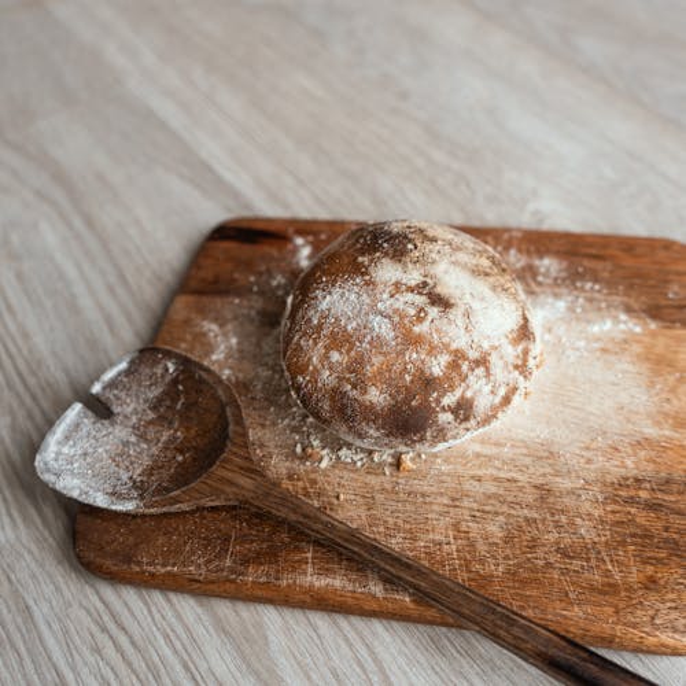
The round bread loaf at pixel (408, 336): how wide? Answer: 9.5 centimetres.
What width must the gripper clear to close on the spoon bowl at pixel (146, 436)? Answer: 8.2 centimetres.
What's the camera's distance to the spoon bowl at pixel (146, 436)? Answer: 44.0 centimetres.
